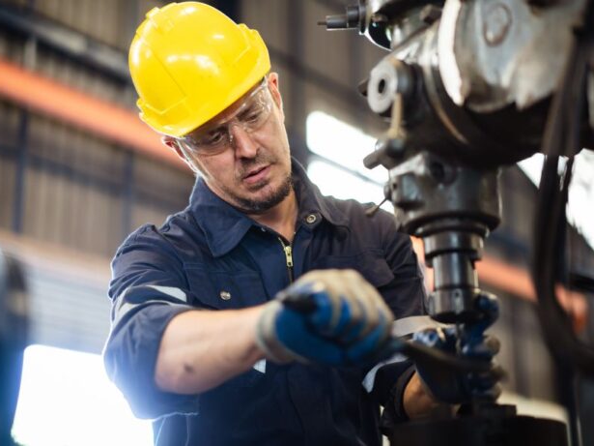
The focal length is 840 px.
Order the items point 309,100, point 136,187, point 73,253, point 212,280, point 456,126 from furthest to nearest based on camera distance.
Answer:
point 309,100 > point 136,187 > point 73,253 > point 212,280 > point 456,126

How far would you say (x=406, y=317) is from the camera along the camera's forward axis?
1.54 metres

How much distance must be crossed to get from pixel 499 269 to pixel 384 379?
517 centimetres

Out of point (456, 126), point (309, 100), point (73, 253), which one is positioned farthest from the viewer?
point (309, 100)

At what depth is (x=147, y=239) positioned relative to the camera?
1541 mm

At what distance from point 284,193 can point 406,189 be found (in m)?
0.60

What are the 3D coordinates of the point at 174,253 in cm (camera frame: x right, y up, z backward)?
(-22, -6, -153)

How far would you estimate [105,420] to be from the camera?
3979 mm

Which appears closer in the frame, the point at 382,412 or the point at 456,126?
the point at 456,126

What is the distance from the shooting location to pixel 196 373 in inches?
45.0

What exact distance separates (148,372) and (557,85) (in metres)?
0.66

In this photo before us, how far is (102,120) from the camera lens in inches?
180

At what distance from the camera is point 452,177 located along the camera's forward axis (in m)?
1.10

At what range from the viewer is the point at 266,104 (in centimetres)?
173

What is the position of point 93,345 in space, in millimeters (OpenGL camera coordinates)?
(-1091, -657, -4517)

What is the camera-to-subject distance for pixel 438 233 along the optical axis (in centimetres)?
111

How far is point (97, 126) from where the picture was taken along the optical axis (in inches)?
180

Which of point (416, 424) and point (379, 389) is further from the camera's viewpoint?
point (379, 389)

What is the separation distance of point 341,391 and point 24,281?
28.9 inches

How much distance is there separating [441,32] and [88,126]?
3.74 metres

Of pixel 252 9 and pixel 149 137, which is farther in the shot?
pixel 252 9

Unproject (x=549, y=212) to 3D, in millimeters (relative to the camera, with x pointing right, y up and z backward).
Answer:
(266, 11, -888)

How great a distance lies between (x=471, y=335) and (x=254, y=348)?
0.33 meters
